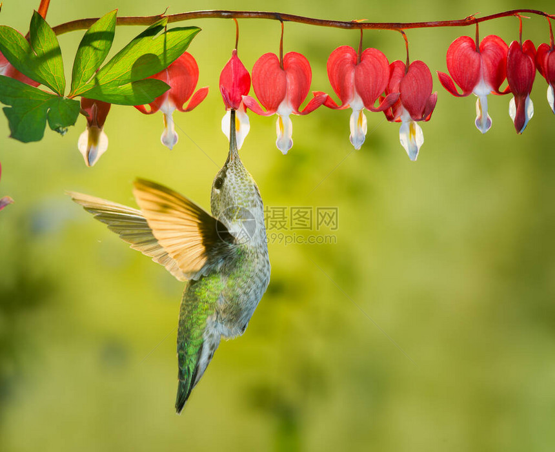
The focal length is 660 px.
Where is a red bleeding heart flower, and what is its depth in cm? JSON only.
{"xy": [282, 92], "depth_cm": 21.4}
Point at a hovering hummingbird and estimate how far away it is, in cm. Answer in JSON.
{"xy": [200, 255], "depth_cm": 20.6}
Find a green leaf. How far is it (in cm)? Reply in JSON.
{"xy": [142, 58], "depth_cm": 18.7}
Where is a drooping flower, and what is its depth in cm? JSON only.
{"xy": [358, 86], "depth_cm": 21.5}
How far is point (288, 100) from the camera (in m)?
0.215
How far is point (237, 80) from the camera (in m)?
0.206
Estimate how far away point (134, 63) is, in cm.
18.8
